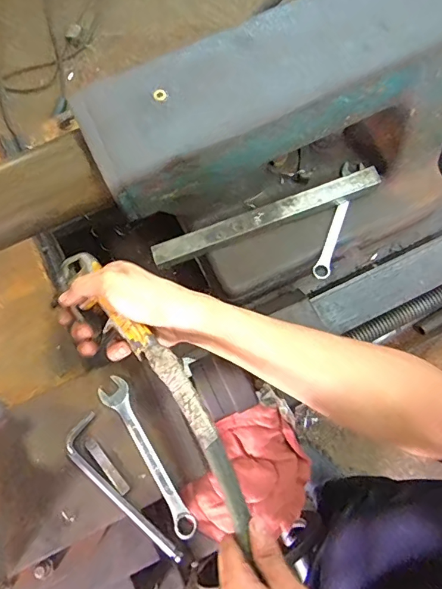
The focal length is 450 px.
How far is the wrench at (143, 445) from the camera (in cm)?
42.8
